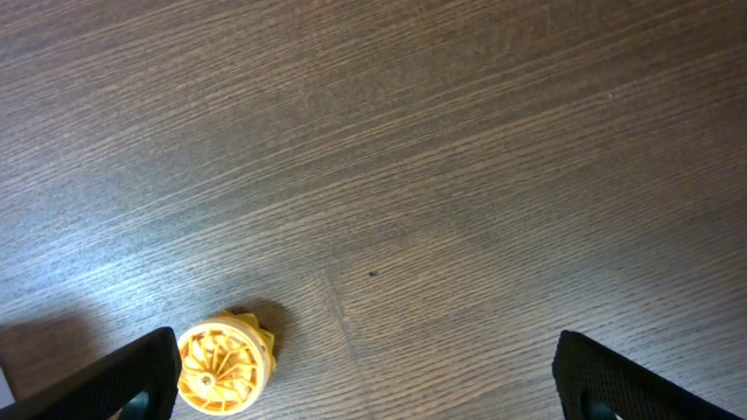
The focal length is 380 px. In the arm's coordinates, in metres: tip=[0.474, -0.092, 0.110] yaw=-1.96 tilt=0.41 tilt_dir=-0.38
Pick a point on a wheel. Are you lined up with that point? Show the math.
Wheel: pixel (225, 368)
Where the gripper would land: (371, 266)
Offset right in the image ≈ -0.076 m
Offset up in the image ≈ -0.050 m
Image right, in the arm's axes = (cos(yaw), sin(yaw)) = (cos(-1.96), sin(-1.96)) = (-0.379, -0.925)
Image up, in the arm's axes = (-sin(yaw), cos(yaw)) = (0.925, -0.379)
Move = offset right · image right + offset up · image up = -0.076 · (-0.379, -0.925) + (-0.050) · (0.925, -0.379) = (-0.017, 0.089) m
Target = tip + move = (0.474, -0.092) + (-0.017, 0.089) = (0.457, -0.003) m
Distance to move = √((-0.017)² + 0.089²) = 0.091 m
Lined up (within 0.02 m)? 0.091 ≥ 0.02, so no
